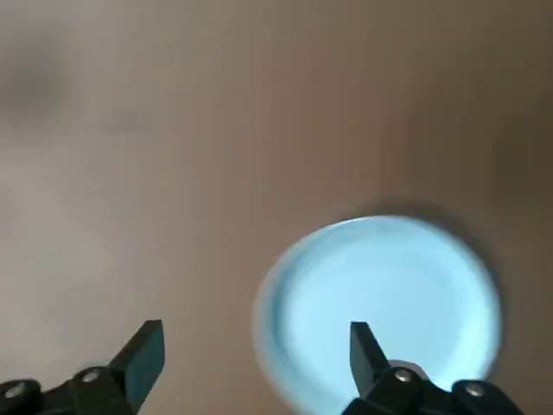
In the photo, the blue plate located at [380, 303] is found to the right of the gripper.
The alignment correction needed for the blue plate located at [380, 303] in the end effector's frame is 96 mm to the right and 41 mm down.
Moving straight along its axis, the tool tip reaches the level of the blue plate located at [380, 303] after 126 mm.
